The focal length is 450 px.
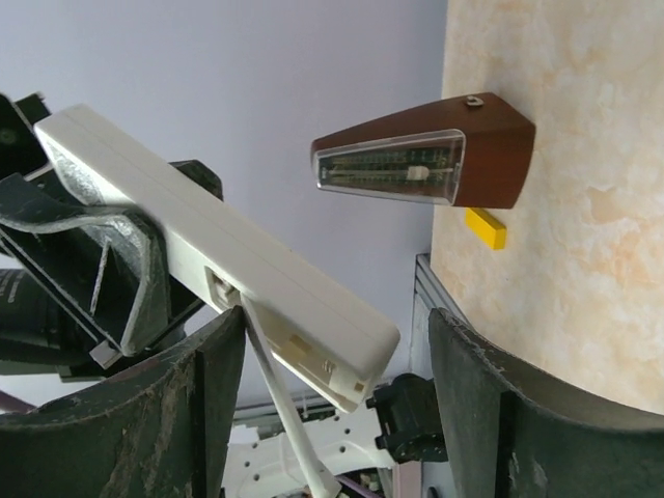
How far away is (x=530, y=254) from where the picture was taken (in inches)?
17.14

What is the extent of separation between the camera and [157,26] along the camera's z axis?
557mm

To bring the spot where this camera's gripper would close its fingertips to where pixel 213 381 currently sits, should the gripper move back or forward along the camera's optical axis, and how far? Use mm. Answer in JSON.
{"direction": "back", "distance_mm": 40}

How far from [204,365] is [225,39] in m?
0.567

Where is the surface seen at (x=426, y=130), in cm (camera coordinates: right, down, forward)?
(8.9, -11.1, 41.6)

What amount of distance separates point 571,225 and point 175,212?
33.8 cm

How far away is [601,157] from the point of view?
0.325 metres

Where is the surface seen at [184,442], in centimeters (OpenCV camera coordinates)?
(-3.0, 3.9, 9.1)

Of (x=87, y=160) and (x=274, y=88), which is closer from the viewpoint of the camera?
(x=87, y=160)

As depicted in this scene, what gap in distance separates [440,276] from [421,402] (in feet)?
0.804

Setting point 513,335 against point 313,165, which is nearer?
point 313,165

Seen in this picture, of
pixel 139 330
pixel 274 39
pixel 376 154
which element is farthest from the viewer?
pixel 274 39

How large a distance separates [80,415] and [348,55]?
61.7cm

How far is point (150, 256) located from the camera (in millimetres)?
148

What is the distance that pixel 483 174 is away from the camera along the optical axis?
42.2cm

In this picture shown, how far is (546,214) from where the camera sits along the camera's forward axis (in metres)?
0.402

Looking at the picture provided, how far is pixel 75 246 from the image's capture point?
0.201 metres

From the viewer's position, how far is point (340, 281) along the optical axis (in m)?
0.774

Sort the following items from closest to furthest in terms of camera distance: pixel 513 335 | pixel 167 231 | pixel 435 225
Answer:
pixel 167 231 → pixel 513 335 → pixel 435 225

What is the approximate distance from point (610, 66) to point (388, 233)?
1.522 ft

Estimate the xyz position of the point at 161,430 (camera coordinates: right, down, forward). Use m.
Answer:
(-0.030, 0.032, 0.079)

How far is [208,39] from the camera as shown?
573 mm

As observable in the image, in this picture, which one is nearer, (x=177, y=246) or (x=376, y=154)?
(x=177, y=246)

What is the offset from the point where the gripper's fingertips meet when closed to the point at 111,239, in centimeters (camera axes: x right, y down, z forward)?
(-8.0, -2.5, 1.3)

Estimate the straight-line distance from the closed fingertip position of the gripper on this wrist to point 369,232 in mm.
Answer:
597

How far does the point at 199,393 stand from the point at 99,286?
0.108 metres

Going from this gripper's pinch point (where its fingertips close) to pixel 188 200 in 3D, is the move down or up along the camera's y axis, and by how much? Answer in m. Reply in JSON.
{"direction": "up", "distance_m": 0.037}
